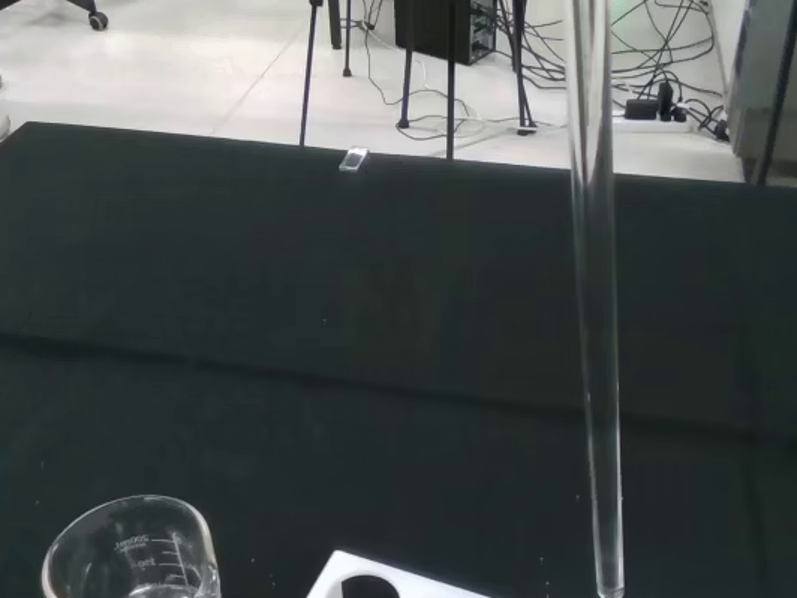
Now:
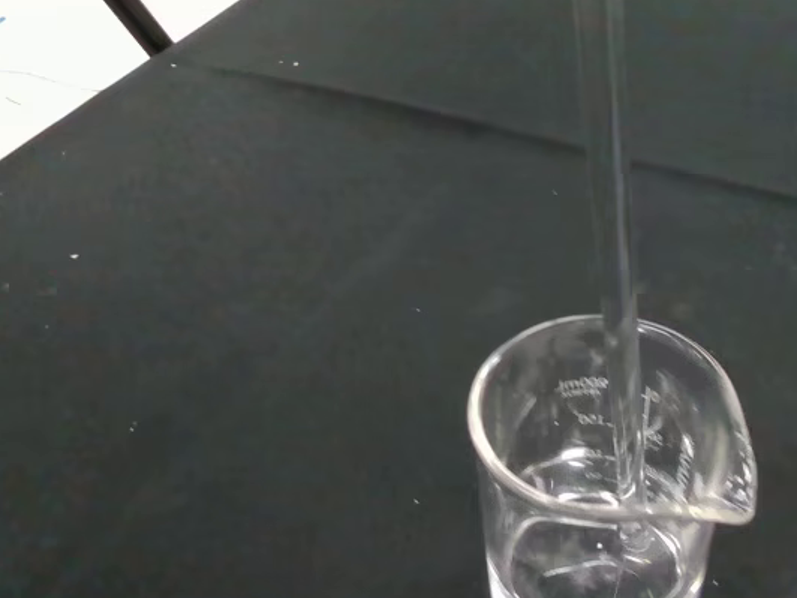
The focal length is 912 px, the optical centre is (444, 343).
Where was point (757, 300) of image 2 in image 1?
[288, 453]
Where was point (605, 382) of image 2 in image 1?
[146, 537]
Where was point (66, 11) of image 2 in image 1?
out of view
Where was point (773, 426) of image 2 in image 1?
[296, 539]
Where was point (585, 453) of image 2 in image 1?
[147, 587]
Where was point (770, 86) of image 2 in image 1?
[302, 292]
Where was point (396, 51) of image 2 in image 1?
[10, 295]
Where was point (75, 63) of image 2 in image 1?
out of view
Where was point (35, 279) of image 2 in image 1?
out of view
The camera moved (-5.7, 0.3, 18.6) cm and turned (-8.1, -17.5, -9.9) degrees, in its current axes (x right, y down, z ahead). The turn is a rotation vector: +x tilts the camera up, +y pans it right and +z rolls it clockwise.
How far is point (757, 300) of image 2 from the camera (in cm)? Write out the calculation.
Match in image 1: (288, 453)
Lens distortion: small
Corrected for the turn = (288, 453) rotated by (8.1, 17.5, 9.9) degrees = (563, 319)
Shift in x = 563 − 757 = -194 px
Pixels from centre = 563 − 444 = 119 px
Depth = (focal length × move right − pixels from centre × move ahead) / shift = (912 × (-5.7) − 119 × 18.6) / (-194) = (-5198.4 − 2213.4) / (-194) = -7411.8 / (-194) = 38.2 cm
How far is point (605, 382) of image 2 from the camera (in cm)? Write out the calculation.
Match in image 1: (146, 537)
Lens distortion: small
Corrected for the turn = (146, 537) rotated by (8.1, 17.5, 9.9) degrees = (420, 371)
Shift in x = 420 − 605 = -185 px
Pixels from centre = 420 − 444 = -24 px
Depth = (focal length × move right − pixels from centre × move ahead) / shift = (912 × (-5.7) − (-24) × 18.6) / (-185) = (-5198.4 − (-446.4)) / (-185) = -4752 / (-185) = 25.7 cm
